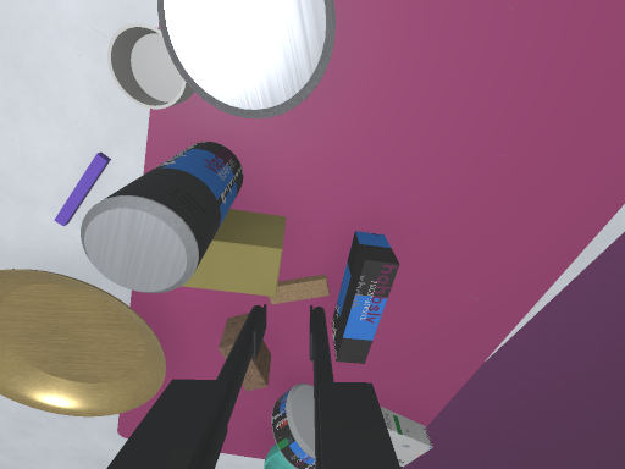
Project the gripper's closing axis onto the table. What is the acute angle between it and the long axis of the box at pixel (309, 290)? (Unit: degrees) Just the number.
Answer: 11
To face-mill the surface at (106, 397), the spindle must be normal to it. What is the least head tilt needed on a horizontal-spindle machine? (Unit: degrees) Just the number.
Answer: 58
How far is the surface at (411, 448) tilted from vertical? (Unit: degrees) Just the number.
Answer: 90
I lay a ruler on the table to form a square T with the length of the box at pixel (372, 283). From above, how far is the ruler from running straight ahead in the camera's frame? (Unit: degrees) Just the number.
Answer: 81
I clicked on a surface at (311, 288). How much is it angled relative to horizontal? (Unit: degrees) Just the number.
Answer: 1
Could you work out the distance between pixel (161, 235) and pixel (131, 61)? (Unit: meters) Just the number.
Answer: 0.158
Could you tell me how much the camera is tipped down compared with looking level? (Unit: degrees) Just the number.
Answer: 62
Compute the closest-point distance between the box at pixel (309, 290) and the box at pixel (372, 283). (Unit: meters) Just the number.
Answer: 0.011
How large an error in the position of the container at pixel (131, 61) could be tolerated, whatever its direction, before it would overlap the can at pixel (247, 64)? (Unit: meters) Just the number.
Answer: 0.024
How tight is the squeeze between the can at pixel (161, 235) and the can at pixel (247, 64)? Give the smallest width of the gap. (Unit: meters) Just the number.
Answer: 0.047
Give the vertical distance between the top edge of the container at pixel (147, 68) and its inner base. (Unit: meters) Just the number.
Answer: 0.024
